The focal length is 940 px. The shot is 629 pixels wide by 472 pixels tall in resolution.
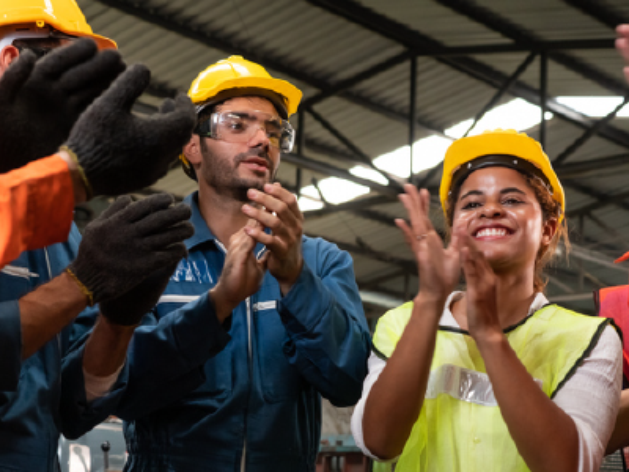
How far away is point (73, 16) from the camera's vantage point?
2682mm

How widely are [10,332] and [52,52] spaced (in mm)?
618

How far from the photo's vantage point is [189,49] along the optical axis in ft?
33.0

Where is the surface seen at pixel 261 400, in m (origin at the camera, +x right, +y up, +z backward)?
(-0.16, -0.50, -2.87)

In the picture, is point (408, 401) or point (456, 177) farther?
point (456, 177)

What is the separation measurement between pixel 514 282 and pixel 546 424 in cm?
63

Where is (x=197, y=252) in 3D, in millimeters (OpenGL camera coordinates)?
(-395, -56, -3185)

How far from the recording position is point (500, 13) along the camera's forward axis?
10.6 meters

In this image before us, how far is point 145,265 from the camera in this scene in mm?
2124

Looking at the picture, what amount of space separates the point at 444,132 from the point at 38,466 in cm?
1132

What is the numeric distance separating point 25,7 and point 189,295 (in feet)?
3.34

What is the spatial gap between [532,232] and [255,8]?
24.4 feet

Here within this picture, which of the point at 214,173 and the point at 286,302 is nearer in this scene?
the point at 286,302

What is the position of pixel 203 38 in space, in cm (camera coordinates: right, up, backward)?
(-116, 206, -986)

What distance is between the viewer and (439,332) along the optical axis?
2726mm

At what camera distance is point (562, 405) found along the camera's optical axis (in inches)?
96.9

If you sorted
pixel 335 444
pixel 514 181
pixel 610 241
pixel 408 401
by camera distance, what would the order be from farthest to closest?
pixel 610 241 → pixel 335 444 → pixel 514 181 → pixel 408 401

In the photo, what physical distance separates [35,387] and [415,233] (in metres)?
1.03

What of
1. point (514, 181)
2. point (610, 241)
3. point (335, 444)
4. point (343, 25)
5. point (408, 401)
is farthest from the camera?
point (610, 241)

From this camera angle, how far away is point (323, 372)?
2807 millimetres

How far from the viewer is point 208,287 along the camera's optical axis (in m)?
3.09

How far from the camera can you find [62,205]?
1.71 m

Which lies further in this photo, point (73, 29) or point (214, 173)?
point (214, 173)
